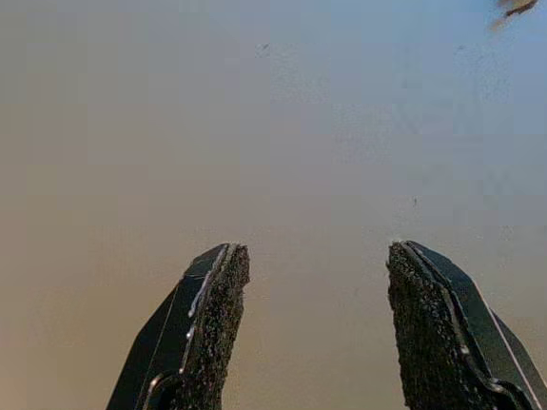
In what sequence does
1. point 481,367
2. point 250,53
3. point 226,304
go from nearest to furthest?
1. point 481,367
2. point 226,304
3. point 250,53

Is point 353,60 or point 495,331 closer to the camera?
point 495,331

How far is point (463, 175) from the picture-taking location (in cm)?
24.1

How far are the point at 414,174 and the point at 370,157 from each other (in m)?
0.031

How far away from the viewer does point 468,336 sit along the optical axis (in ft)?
0.226

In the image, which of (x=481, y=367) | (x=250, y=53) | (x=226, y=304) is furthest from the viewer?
(x=250, y=53)

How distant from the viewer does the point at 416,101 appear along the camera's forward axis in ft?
0.736

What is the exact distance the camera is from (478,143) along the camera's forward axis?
23.1cm

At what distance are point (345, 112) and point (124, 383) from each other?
195mm

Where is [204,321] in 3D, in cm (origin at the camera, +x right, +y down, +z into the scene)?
(-1.4, 2.4, 7.8)

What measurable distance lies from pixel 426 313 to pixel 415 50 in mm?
173

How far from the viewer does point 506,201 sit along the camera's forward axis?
0.800ft

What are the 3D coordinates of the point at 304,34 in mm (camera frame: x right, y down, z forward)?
(17, -91, 207)

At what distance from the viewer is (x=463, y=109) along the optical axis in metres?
0.223

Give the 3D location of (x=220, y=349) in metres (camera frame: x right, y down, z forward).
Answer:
(-0.013, 0.034, 0.091)

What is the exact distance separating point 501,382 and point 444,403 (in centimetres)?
1.4

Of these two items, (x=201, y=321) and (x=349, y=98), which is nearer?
(x=201, y=321)

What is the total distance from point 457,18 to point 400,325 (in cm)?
17.5

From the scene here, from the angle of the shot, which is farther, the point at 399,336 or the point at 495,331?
the point at 399,336

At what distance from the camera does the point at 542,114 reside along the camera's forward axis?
22.0 centimetres

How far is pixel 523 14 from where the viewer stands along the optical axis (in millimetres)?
198

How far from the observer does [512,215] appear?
0.247 meters

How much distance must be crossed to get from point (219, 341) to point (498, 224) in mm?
226
